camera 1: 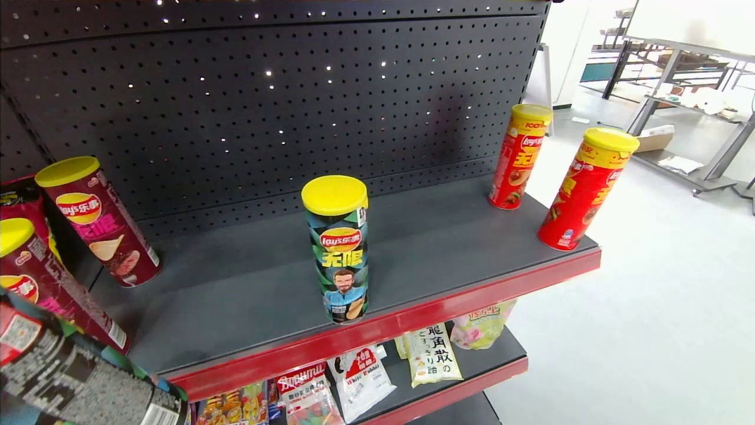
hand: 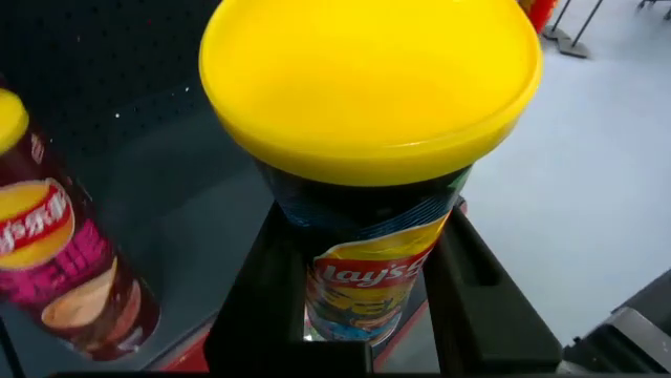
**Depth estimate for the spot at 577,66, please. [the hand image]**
7.7 ft.

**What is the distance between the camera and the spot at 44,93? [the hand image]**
1.2 ft.

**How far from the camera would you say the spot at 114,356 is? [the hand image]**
0.8 ft.

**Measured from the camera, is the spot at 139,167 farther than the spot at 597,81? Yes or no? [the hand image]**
No.

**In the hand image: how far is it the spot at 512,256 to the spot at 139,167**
4.9 ft.

